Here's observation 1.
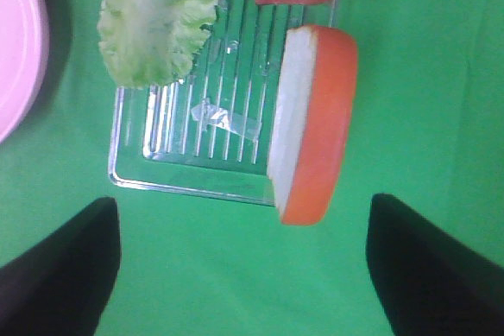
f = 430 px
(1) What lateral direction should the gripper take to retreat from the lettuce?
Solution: Right.
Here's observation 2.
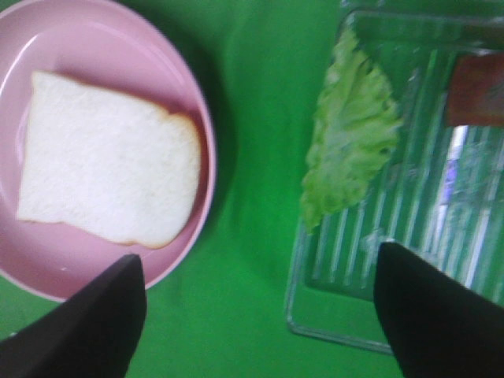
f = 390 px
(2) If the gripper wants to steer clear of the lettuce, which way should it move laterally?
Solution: Left.
